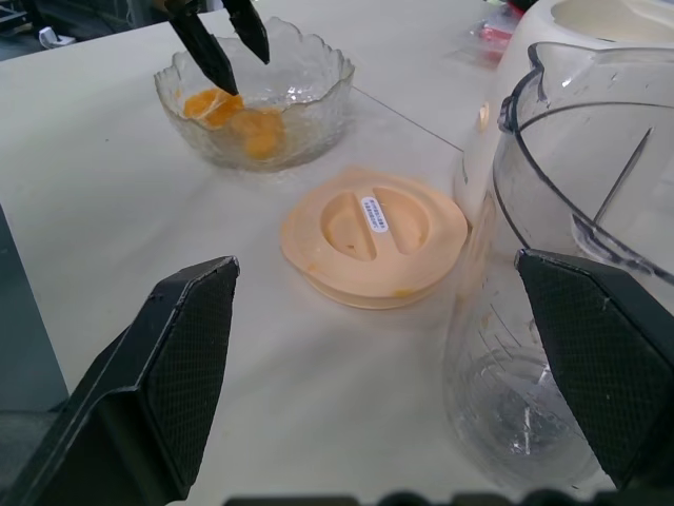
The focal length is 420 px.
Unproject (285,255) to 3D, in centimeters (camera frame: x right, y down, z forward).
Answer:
(-3.4, 0.2, 29.8)

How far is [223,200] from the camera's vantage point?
362mm

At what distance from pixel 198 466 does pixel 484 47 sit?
58.3 centimetres

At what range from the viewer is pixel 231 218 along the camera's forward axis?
0.346m

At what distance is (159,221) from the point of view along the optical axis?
34.5 centimetres

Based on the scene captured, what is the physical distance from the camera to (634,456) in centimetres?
6.5

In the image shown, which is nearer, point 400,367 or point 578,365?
point 578,365

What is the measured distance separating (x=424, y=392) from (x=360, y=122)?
304 millimetres

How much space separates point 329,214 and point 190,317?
0.261 m

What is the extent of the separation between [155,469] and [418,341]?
0.716 feet

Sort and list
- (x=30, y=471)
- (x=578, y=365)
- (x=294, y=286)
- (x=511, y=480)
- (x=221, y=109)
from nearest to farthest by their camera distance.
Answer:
(x=30, y=471) → (x=578, y=365) → (x=511, y=480) → (x=294, y=286) → (x=221, y=109)

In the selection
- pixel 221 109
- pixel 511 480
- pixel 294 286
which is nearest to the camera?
pixel 511 480

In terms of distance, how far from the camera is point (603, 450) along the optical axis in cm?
7.2

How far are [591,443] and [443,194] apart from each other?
0.286m

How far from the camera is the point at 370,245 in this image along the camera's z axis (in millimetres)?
300

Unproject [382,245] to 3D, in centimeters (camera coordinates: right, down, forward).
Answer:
(3.5, -0.6, 29.4)

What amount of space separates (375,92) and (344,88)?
4.56 inches

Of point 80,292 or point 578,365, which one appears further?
point 80,292

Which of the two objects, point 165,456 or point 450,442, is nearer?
point 165,456

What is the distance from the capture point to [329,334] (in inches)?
10.60

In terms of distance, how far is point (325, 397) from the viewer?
0.240 m

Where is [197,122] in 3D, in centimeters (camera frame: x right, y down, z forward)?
(-11.6, -11.2, 35.6)

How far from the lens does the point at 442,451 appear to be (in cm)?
21.9
